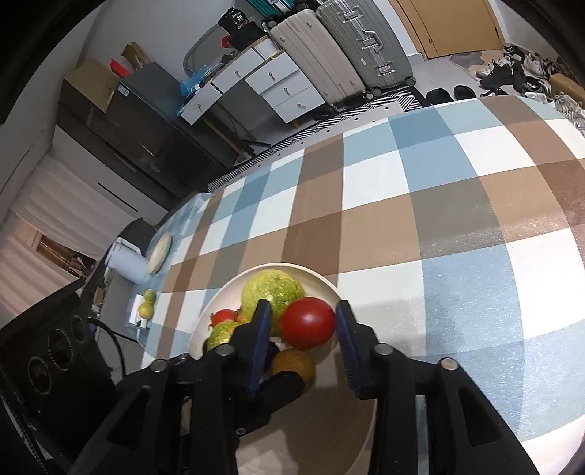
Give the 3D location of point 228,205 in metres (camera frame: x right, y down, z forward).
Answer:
(-0.132, -0.084, 0.375)

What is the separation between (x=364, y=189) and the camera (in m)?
0.204

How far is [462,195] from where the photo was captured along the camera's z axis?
0.454 ft

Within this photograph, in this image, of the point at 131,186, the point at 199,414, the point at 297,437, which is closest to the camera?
the point at 199,414

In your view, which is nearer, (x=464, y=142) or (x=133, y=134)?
(x=464, y=142)

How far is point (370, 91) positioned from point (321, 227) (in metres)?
1.445

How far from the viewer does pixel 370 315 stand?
0.144 m

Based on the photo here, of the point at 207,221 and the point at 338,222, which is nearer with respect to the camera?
the point at 338,222

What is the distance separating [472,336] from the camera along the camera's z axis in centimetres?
9.6

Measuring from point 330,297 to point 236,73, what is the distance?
63.91 inches

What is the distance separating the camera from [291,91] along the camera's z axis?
1.227 metres

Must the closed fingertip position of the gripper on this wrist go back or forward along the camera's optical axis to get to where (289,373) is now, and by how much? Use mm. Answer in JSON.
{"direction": "back", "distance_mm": 33}

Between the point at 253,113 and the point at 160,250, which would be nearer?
the point at 160,250

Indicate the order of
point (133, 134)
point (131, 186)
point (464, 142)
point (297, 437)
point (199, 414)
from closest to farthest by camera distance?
point (199, 414)
point (297, 437)
point (464, 142)
point (133, 134)
point (131, 186)

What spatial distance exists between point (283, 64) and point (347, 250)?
57.96 inches

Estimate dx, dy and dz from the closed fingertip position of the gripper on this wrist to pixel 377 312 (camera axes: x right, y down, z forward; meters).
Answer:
(0.049, 0.004, 0.013)

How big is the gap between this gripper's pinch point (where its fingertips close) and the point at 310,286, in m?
0.033

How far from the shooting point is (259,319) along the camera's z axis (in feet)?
0.334

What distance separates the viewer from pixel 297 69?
1067 millimetres

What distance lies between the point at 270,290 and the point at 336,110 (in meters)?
1.551

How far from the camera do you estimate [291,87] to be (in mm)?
1198

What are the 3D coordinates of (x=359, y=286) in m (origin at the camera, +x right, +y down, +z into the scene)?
(0.042, 0.025, 0.160)

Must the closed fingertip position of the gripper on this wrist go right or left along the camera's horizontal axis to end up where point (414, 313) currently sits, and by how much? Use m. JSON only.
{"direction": "right", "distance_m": 0.070}

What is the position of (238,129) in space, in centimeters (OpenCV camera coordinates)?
(-62.7, -119.4, 187.1)

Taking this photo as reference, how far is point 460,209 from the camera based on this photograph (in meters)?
0.136

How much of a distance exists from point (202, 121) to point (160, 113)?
0.408m
